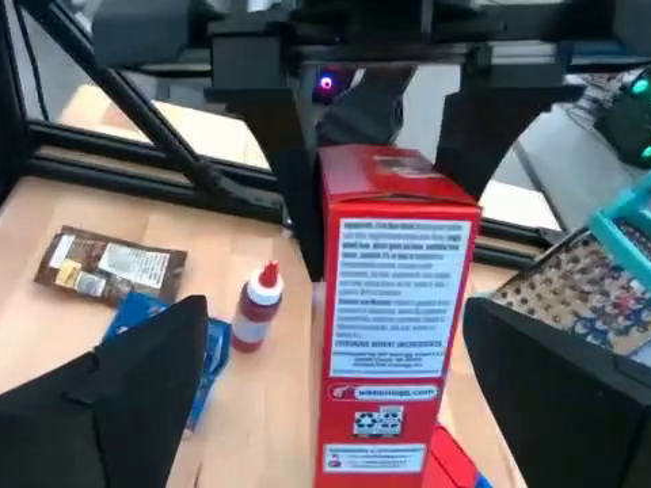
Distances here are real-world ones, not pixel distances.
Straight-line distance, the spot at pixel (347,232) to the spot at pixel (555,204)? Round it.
My estimate is 2.68 m.

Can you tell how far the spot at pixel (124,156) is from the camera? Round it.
Approximately 0.51 m.

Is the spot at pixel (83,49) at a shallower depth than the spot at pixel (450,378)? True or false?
true

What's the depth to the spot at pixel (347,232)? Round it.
Roughly 0.13 m.

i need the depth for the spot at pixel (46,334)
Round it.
Depth: 0.36 m.

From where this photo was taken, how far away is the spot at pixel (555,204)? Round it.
About 2.49 m from the camera.

